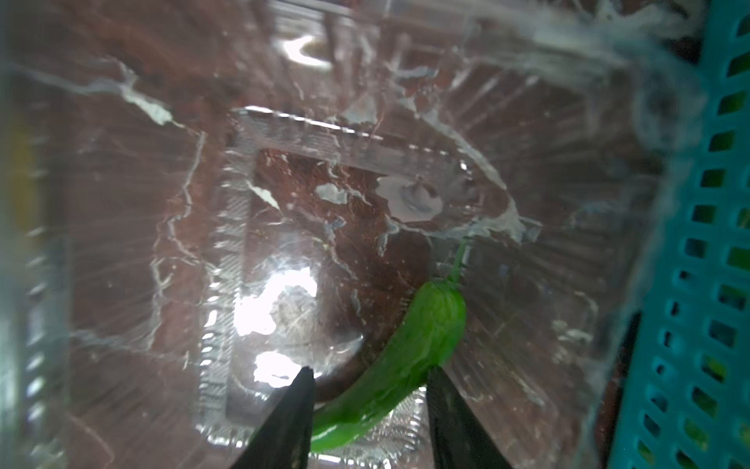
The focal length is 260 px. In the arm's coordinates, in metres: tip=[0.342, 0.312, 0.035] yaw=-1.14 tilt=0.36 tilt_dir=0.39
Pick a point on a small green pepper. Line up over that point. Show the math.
Small green pepper: at (423, 342)
Spot straight below the gripper: (369, 349)
Offset right in the image: about 0.021 m
Offset up in the image: about 0.010 m
Image right, in the arm's axes = (cos(yaw), sin(yaw)) = (cos(-1.14), sin(-1.14)) = (0.418, -0.909)
Image up, in the arm's axes = (-sin(yaw), cos(yaw)) = (0.909, 0.418)
Move = offset right * image right + offset up * image up = 0.021 * (0.418, -0.909) + 0.010 * (0.909, 0.418) = (0.018, -0.015) m
Goal = tip + move = (0.342, 0.312) + (0.018, -0.015) = (0.360, 0.297) m
Length of the move = sqrt(0.018^2 + (-0.015)^2) = 0.023 m
Already lined up (within 0.02 m)? 0.023 >= 0.02, so no
